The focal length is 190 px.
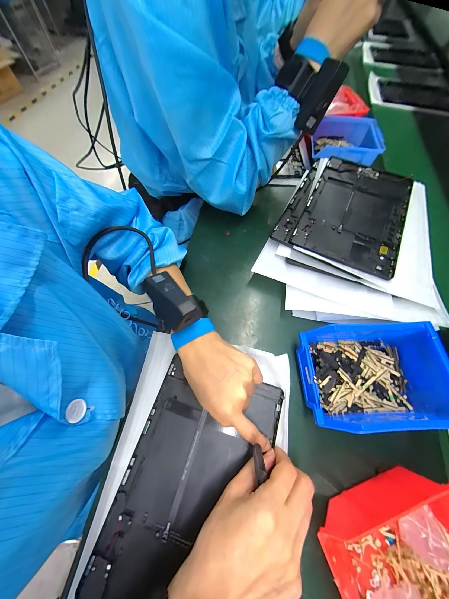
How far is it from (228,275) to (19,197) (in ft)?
0.827

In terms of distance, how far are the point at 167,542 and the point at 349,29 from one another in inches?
24.29

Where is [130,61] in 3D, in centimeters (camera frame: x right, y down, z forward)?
(-11.9, -30.0, 24.3)

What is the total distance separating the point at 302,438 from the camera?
0.810ft

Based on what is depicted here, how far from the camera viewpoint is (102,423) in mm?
201

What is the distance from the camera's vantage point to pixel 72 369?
0.179m

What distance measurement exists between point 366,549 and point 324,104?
1.691 ft

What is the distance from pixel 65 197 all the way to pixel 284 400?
33.3 cm

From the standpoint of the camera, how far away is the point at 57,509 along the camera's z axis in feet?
0.545

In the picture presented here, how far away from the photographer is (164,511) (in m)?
0.207

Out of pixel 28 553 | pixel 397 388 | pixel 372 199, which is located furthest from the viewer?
pixel 372 199

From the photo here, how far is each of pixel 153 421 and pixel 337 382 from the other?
0.235 metres

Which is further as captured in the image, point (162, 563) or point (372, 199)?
point (372, 199)

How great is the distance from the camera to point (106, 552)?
0.194m

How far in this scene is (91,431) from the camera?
0.623 feet

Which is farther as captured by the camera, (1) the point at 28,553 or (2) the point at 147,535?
(2) the point at 147,535

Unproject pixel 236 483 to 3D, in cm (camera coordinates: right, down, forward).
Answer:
(1.2, 18.2, 19.0)

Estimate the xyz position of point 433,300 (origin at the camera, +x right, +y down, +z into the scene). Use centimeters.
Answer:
(28.5, 0.1, 26.3)

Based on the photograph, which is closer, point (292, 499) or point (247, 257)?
point (292, 499)

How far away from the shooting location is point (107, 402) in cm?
20.6

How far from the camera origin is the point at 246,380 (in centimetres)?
20.5

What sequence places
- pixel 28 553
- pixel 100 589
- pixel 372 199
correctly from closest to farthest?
1. pixel 28 553
2. pixel 100 589
3. pixel 372 199

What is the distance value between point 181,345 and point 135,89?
1.179 feet
